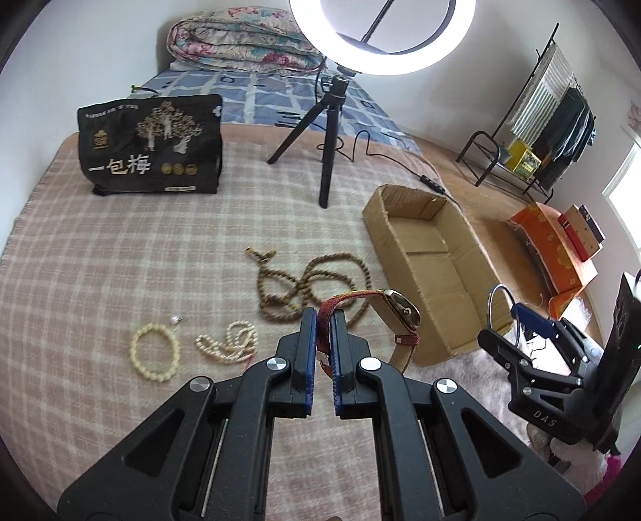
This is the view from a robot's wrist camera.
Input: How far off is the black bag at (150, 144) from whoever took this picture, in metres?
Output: That's 0.251 metres.
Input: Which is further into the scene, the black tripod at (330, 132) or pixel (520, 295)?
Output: My answer is pixel (520, 295).
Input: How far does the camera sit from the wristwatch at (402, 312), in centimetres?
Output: 12.7 centimetres or so.
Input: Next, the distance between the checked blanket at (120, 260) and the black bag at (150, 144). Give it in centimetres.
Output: Looks like 15.8 centimetres.
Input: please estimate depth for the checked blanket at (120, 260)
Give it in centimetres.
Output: Approximately 22.9 centimetres.
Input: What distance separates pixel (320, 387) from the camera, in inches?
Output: 8.8 inches from the camera.
